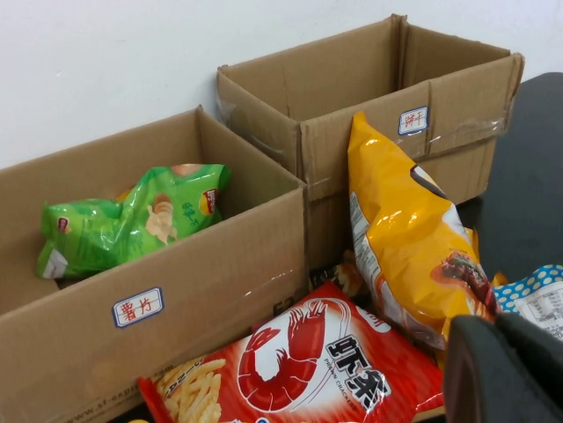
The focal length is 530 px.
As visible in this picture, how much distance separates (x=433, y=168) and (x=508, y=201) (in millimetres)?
157

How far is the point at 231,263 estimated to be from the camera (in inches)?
17.12

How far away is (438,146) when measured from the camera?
1.846 feet

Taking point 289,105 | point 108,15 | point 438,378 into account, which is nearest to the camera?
point 438,378

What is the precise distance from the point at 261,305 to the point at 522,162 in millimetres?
468

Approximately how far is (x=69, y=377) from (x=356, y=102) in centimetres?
52.4

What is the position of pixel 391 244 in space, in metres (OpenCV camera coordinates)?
(0.092, 0.021, 0.432)

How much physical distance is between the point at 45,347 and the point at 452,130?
1.418 feet

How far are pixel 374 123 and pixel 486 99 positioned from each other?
0.136 meters

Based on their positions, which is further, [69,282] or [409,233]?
[69,282]

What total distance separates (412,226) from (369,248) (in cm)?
4.1

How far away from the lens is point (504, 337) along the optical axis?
0.098 meters

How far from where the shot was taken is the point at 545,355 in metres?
0.091

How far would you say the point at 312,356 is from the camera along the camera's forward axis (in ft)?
1.274

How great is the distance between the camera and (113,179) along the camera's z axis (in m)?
0.570

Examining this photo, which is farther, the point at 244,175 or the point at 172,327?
the point at 244,175

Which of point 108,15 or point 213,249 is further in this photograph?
point 108,15

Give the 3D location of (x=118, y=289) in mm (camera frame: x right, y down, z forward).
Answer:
(-114, 50, 380)

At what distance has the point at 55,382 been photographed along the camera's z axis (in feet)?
1.281

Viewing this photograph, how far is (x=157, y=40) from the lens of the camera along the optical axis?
56.1 cm

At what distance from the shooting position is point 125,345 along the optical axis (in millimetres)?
409

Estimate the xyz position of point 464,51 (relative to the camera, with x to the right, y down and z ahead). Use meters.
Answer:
(0.227, -0.204, 0.654)

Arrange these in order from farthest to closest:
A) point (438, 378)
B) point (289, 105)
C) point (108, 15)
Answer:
point (289, 105), point (108, 15), point (438, 378)
